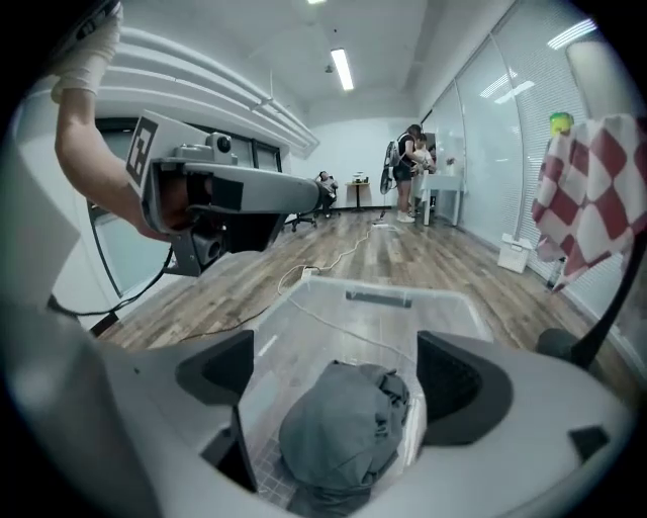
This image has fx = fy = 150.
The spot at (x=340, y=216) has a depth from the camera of 3437 millimeters.
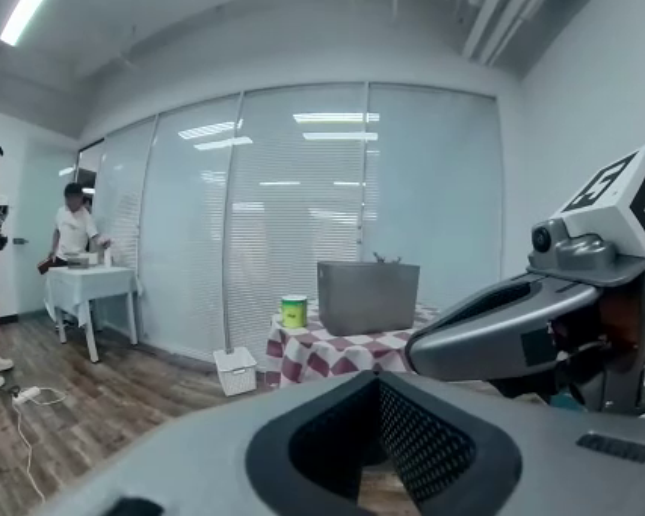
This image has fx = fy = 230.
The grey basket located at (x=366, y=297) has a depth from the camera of 744 millimeters.
